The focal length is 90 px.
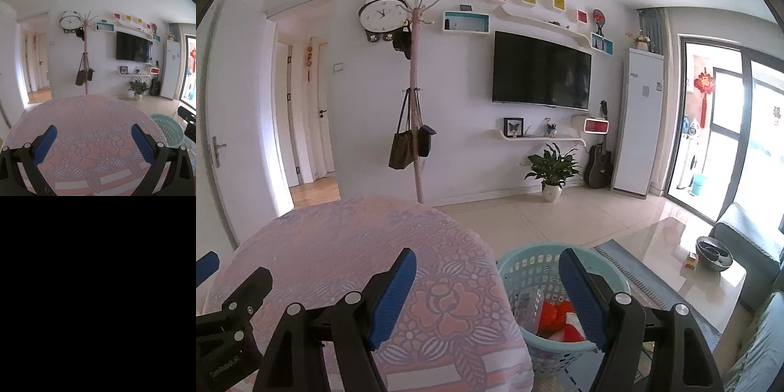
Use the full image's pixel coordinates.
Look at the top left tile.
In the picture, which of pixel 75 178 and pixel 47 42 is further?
pixel 47 42

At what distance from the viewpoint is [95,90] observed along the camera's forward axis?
6.321 feet

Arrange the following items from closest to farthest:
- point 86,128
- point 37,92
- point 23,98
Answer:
point 86,128
point 23,98
point 37,92

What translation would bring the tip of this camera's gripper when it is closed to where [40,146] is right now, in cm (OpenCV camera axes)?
(-4.8, 0.7, -6.4)

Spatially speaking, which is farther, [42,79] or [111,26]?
[42,79]

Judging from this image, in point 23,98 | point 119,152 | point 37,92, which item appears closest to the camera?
point 119,152

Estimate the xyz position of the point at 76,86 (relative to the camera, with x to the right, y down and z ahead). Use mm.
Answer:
(-422, -231, 1761)

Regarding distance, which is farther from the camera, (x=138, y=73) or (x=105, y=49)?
(x=138, y=73)

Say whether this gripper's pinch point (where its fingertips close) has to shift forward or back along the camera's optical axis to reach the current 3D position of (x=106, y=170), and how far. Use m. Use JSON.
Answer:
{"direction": "forward", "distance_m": 0.040}

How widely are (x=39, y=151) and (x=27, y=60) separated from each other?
10.793 feet

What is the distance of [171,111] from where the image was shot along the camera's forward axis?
1.625 m

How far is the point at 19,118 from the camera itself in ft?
4.300

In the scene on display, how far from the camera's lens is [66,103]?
0.439 metres

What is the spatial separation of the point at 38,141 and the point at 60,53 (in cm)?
171.7

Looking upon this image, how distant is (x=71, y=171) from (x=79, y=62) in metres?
1.670

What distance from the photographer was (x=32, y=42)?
2.064 metres

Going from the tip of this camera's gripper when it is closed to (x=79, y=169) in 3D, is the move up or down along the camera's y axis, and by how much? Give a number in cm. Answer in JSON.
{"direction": "down", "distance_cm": 13.2}

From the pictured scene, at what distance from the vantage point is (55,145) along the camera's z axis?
228mm

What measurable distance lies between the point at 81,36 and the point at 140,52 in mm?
1374

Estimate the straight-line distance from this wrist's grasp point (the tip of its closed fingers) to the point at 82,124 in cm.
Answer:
19.8

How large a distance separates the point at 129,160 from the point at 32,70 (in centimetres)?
331.5

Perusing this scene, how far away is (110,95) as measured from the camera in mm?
2078

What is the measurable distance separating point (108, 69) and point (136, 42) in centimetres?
94.5

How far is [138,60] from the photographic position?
1879 mm

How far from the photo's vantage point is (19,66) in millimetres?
1464

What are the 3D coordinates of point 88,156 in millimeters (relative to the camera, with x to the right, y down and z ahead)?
(-22, 150, 206)

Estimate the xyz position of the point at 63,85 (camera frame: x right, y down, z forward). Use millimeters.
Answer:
(-665, -240, 1695)
